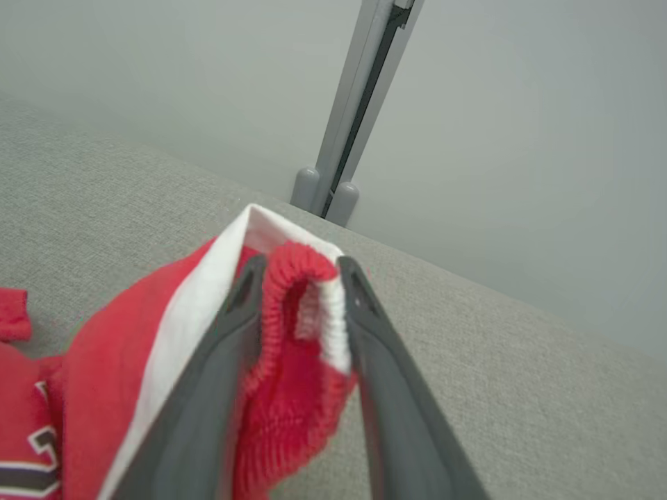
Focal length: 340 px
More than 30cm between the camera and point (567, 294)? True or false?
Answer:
True
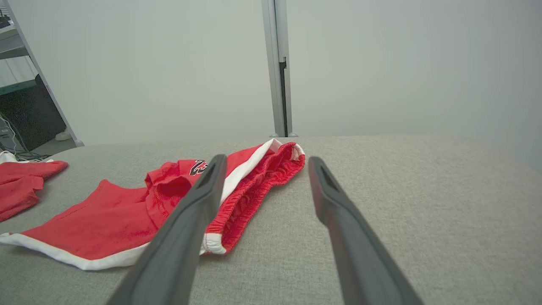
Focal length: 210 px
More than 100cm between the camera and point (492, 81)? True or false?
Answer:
False
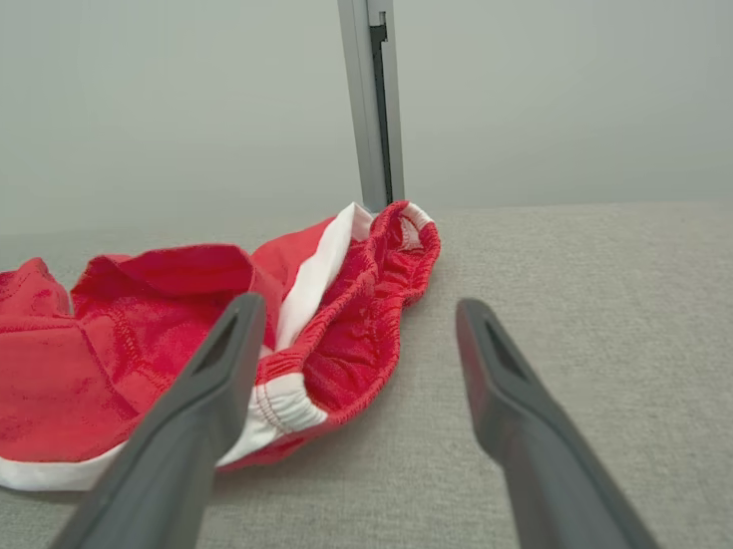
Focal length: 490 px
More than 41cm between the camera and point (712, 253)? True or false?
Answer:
False
